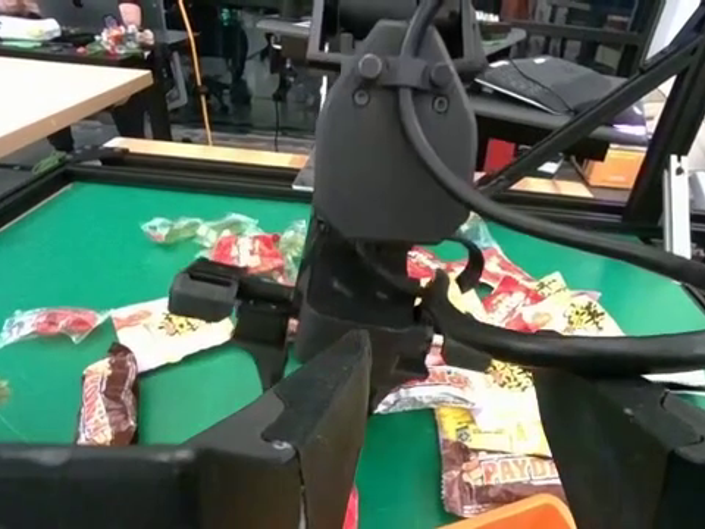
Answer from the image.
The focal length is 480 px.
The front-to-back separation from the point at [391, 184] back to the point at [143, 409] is 153 millimeters.
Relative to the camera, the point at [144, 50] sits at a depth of 1816 millimeters.
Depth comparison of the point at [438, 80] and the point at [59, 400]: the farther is the point at [59, 400].
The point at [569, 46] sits 3186 millimeters from the camera.
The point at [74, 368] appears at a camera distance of 357 millimeters.
